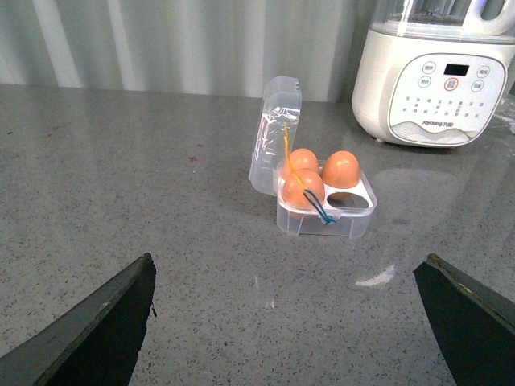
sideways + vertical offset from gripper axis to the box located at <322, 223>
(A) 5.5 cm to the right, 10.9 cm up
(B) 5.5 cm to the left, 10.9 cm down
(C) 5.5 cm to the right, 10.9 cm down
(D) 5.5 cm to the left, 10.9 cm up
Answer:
C
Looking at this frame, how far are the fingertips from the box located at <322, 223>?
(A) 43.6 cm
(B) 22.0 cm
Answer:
B
